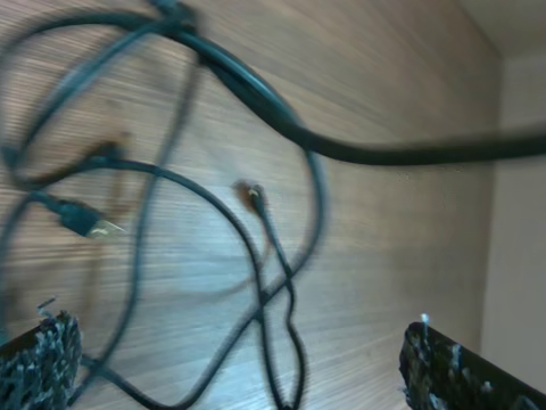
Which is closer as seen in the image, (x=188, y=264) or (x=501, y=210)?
(x=188, y=264)

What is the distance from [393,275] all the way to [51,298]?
0.410 meters

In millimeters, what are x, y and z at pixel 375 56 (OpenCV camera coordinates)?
(118, -171, 433)

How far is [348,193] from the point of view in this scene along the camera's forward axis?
409 mm

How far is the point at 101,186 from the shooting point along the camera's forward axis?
0.217 m

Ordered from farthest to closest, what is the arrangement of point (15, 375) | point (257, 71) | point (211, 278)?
point (257, 71), point (211, 278), point (15, 375)

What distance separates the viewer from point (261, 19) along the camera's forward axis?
30.3cm

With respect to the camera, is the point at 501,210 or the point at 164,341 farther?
the point at 501,210

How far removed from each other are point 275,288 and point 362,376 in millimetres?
207

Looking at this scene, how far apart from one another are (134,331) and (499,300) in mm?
779

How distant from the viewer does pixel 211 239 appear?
0.278 m

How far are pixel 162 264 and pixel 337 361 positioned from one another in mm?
256

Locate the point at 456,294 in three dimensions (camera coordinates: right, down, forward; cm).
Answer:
(32.3, 15.8, 67.3)

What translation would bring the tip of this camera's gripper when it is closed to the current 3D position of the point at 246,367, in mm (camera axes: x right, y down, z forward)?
(-15, 104, 217)

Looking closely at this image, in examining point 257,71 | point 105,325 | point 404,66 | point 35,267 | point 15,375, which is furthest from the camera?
point 404,66

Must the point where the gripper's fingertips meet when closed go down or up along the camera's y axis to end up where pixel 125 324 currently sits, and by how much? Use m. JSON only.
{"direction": "down", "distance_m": 0.043}

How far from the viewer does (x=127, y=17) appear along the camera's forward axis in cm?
22.2

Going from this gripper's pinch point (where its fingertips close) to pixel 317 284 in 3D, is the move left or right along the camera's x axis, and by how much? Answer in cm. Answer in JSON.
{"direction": "right", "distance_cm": 5.3}

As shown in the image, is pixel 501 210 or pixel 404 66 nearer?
pixel 404 66

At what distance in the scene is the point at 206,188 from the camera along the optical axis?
0.272 m

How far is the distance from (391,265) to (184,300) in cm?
31.4

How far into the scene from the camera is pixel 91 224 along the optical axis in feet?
0.684

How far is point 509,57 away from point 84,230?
2.914ft

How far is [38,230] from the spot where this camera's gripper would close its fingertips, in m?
0.156

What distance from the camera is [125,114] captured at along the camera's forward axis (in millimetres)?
225

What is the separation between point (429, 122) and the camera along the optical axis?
0.549m

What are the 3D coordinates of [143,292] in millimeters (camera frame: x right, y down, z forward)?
(-86, 58, 240)
